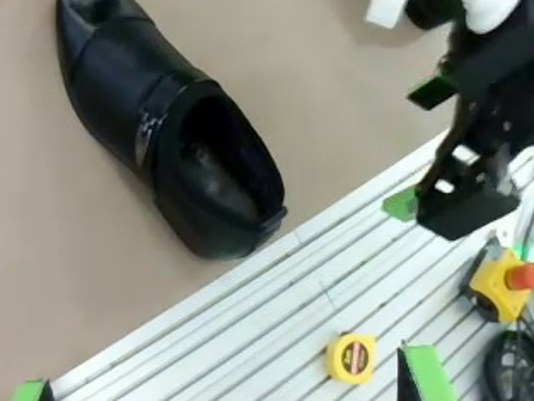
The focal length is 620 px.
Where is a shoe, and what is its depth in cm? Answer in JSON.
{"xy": [139, 98], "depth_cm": 45.0}
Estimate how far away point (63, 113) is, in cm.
49.4
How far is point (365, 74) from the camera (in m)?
0.632
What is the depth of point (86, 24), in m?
0.472
